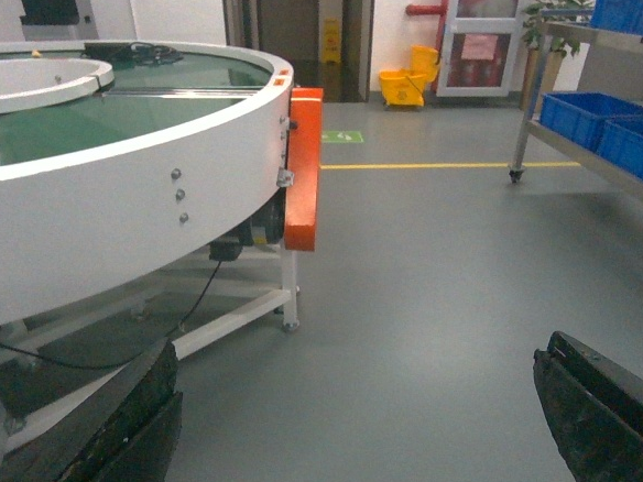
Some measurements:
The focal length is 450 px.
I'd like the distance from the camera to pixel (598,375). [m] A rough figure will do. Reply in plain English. About 0.08 meters.
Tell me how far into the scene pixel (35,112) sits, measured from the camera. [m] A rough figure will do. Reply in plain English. Its depth is about 1.06 meters.
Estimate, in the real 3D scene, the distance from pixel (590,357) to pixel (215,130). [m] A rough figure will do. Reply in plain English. About 0.83 meters apart.
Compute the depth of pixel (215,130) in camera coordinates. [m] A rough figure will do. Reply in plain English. 0.85 meters.
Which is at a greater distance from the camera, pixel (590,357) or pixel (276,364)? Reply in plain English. Pixel (276,364) is more distant.
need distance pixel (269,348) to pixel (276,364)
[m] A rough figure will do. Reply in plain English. Best guess: 0.08 meters.
